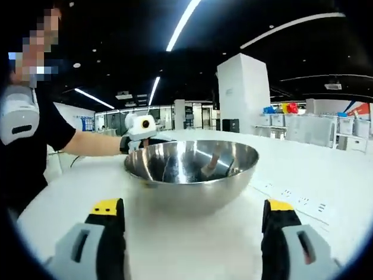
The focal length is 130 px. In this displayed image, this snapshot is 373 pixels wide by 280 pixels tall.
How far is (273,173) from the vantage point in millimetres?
258

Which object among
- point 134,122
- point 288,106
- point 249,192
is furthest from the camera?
point 288,106

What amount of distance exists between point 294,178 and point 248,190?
0.140 metres

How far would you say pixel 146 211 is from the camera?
0.177m

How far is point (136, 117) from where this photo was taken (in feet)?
1.036

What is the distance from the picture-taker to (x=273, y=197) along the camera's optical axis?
16.7 centimetres

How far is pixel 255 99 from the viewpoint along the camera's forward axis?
100.61 inches

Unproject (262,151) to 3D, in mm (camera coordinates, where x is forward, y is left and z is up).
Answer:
(461, -324, -50)

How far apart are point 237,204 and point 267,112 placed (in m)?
2.546

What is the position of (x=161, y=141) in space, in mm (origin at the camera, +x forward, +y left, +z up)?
(353, 72, -5)

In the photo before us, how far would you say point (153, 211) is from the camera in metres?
0.178

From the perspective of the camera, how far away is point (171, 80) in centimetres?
461.4

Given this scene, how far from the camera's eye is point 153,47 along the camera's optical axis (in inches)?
94.20

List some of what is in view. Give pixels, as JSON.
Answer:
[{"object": "black sleeve", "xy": [58, 130]}]

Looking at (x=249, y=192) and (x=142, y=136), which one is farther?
(x=142, y=136)

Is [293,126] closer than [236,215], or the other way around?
[236,215]

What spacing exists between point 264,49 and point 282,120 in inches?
76.37

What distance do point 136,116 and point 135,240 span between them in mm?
287
